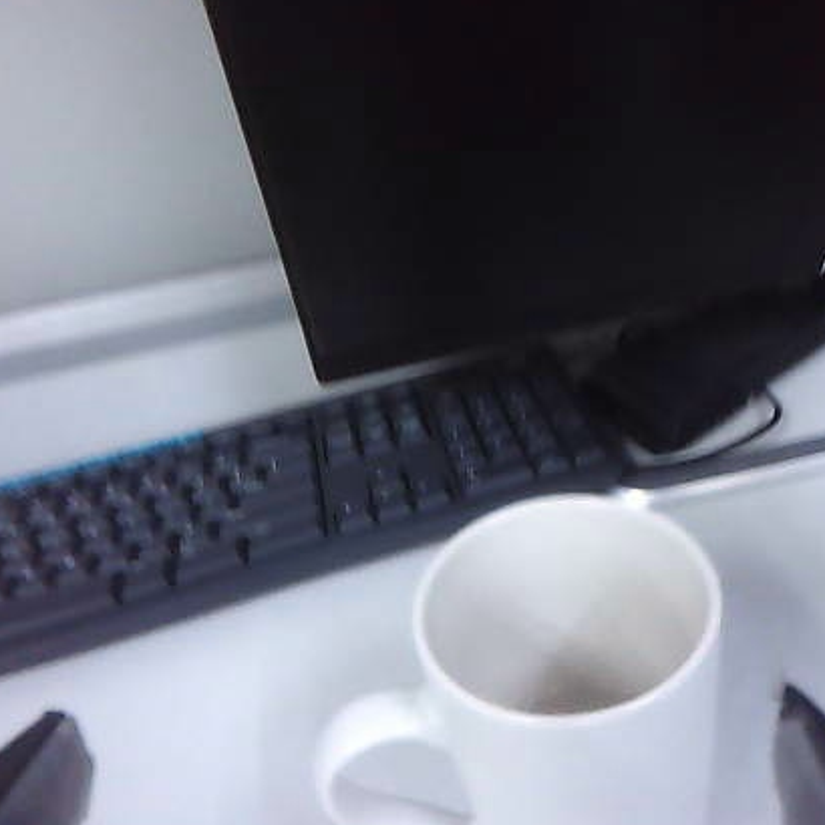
Left or right: which way does the keyboard near (153, 522) travel to reach the white cup near (574, 685) in this shot? Answer: right
Using the white cup near (574, 685) as the baseline, is the keyboard near (153, 522) farther from the camera or closer to it? Answer: farther
Is the white cup near (574, 685) located up or down from the keyboard near (153, 522), as seen in the picture? Answer: down
